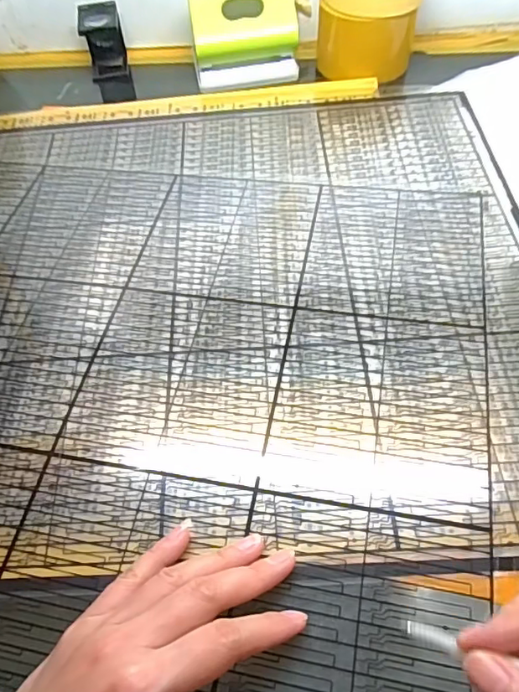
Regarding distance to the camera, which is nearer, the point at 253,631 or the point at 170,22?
the point at 253,631

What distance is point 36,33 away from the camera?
0.62 metres

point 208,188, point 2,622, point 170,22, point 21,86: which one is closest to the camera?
point 2,622

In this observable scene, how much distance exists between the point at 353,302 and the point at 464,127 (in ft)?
0.77

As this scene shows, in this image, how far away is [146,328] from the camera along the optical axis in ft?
1.18

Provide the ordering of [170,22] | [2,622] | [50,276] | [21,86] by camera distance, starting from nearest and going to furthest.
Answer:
[2,622]
[50,276]
[170,22]
[21,86]

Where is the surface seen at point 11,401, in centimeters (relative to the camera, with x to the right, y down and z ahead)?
(-15.6, 3.6, 32.4)

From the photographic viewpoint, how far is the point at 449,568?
0.25 m

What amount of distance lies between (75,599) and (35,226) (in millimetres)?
304

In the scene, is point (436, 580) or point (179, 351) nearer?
point (436, 580)

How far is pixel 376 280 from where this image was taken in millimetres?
380

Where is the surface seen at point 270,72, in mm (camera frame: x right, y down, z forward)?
(10, -267, 569)

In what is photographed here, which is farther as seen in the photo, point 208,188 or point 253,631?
point 208,188

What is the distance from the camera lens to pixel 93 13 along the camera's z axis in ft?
1.88

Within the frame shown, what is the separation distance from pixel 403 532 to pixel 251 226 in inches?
10.15

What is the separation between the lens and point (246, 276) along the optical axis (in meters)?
0.39

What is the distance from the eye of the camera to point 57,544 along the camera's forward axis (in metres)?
0.27

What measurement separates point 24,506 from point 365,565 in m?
0.19

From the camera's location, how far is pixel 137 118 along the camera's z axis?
0.53 m

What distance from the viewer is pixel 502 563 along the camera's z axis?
0.828 feet

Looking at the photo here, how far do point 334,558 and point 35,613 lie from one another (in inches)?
6.01

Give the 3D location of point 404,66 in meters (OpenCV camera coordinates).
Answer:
(0.142, -0.270, 0.571)

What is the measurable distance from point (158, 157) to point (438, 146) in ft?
0.79
